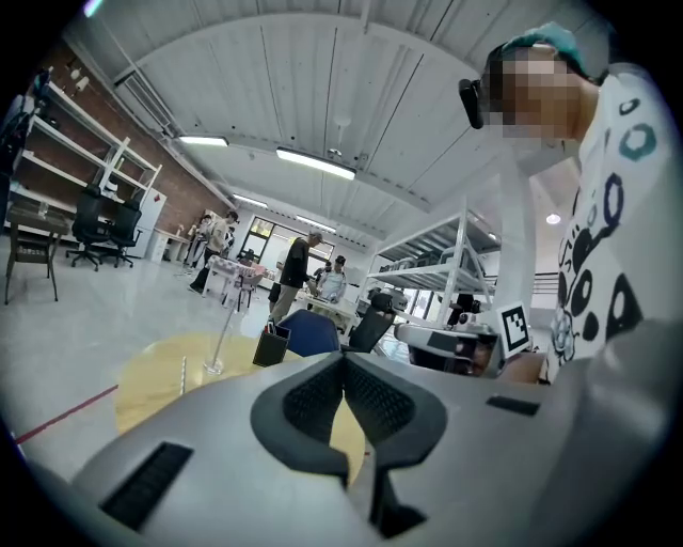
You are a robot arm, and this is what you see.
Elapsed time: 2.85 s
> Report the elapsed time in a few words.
2.85 s
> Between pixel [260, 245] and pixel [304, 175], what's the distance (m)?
2.73 meters.
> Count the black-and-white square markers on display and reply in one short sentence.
There is one black-and-white square marker.
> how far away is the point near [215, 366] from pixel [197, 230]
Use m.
5.99 meters.
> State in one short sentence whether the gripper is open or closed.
The gripper is closed, with its jaws meeting at the tips.
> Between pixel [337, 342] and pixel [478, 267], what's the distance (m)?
1.20 meters.
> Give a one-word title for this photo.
Workshop
